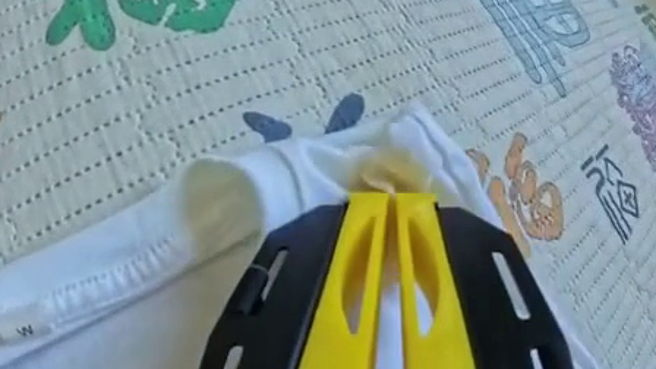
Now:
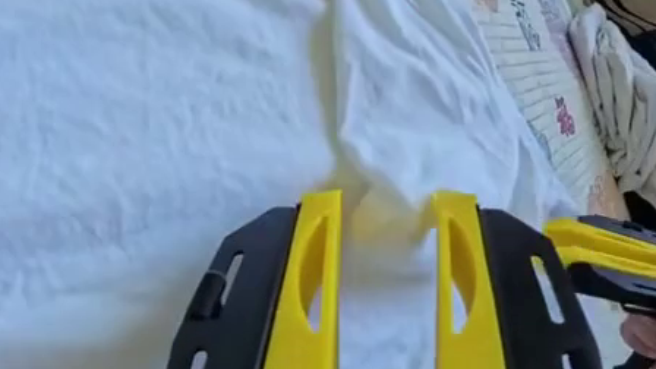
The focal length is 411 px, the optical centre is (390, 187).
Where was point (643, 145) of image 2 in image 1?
out of view
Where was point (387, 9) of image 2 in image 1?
out of view
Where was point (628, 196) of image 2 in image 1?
out of view
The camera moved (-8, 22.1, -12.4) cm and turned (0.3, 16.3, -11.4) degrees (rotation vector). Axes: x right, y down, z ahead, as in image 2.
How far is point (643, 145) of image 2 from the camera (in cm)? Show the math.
Same point in image 1: out of view, so can't triangulate
Depth ≈ 56.7 cm
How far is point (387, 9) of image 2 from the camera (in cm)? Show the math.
Same point in image 1: out of view, so can't triangulate
Depth ≈ 23.0 cm
